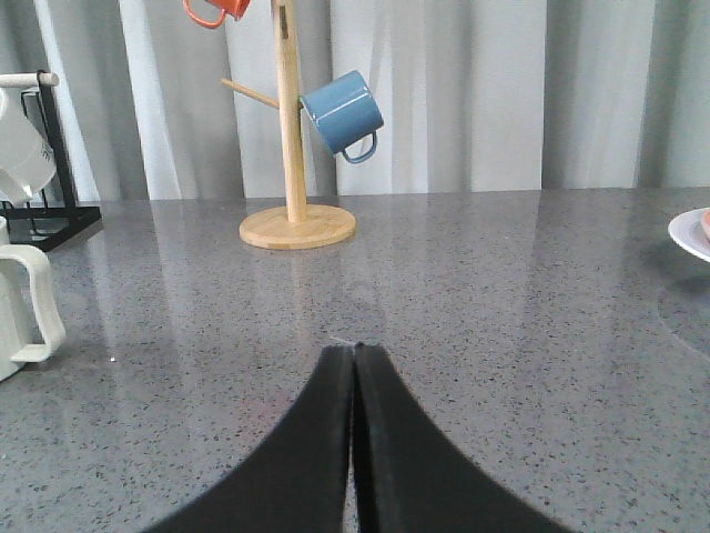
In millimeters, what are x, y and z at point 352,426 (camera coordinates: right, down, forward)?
(0, 30, 96)

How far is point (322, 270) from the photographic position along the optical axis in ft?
1.688

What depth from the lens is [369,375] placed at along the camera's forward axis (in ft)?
0.320

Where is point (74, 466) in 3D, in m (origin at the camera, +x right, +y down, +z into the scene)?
(-0.141, 0.109, 0.282)

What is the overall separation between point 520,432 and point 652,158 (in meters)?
0.602

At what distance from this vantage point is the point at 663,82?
28.06 inches

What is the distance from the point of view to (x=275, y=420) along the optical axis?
1.016 ft

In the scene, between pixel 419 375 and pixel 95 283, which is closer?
pixel 419 375

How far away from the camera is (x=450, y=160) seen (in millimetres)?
755

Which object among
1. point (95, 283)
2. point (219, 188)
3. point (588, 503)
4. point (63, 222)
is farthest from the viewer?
point (219, 188)

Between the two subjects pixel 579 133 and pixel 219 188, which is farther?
pixel 219 188

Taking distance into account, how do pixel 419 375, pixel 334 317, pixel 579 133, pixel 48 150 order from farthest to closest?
pixel 579 133, pixel 48 150, pixel 334 317, pixel 419 375

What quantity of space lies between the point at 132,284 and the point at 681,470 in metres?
0.434

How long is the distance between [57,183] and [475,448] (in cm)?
65.4

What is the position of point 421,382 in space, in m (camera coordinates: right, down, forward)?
(0.043, 0.080, 0.338)

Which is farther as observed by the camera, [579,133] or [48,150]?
[579,133]

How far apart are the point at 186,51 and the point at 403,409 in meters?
0.741

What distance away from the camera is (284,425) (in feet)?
0.273

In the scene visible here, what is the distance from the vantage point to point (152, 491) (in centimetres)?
26.5

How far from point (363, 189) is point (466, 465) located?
706mm

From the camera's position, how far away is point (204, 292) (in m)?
0.479

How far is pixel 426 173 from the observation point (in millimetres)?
755

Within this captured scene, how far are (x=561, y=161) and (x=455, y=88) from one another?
0.579 ft
